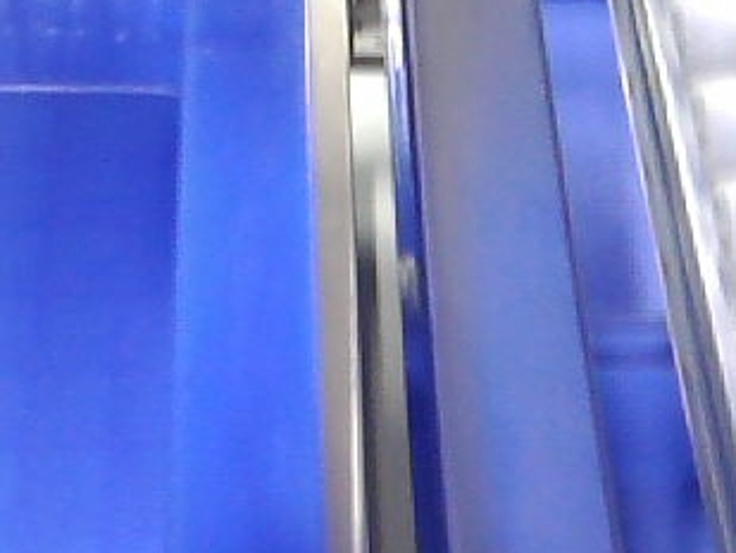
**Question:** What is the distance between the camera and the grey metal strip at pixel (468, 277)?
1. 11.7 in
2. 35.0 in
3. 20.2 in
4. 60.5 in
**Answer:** 1

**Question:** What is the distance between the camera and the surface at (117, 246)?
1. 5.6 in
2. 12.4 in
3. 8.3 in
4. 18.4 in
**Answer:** 2

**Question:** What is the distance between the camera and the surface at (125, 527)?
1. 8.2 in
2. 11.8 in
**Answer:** 2

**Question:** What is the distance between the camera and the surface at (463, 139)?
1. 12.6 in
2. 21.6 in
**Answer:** 1

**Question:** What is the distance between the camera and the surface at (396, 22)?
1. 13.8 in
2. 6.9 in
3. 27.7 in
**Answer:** 1

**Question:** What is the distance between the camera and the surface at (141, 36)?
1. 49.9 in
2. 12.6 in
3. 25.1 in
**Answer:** 2

